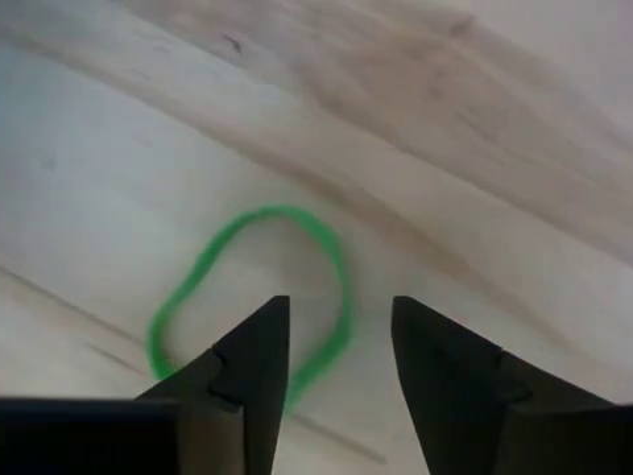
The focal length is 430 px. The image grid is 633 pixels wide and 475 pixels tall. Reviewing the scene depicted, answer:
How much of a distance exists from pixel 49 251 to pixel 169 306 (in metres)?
0.037

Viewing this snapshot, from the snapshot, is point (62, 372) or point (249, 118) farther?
point (62, 372)

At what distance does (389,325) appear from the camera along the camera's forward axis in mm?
114

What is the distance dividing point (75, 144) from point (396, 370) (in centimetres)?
10.4

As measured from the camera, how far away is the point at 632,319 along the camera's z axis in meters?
0.110

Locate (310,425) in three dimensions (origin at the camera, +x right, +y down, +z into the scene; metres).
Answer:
(-0.002, 0.054, 0.124)

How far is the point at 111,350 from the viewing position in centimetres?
12.2

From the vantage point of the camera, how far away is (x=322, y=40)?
0.099 m

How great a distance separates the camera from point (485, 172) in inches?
4.09

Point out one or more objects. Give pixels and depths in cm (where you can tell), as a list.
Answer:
- green rubber band [255, 297]
- bare wooden table [499, 145]: 10.2 cm

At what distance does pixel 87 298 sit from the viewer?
0.119m

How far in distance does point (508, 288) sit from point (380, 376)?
0.134 feet

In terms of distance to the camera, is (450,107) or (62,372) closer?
(450,107)

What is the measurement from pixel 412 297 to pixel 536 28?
68 millimetres

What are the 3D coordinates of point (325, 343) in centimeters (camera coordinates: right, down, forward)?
(0.2, 2.9, 11.7)

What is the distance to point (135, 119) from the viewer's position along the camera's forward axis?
0.106 m

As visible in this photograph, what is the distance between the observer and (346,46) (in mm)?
99
